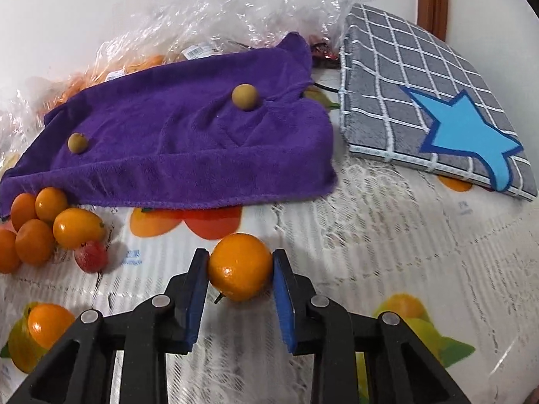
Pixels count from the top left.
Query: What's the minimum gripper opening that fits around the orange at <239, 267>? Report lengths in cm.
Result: 3.2 cm
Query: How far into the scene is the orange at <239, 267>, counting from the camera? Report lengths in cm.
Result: 10.4 cm
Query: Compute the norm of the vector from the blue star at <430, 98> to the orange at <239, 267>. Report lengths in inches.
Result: 10.3 in
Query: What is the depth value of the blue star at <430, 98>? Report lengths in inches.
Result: 7.2 in
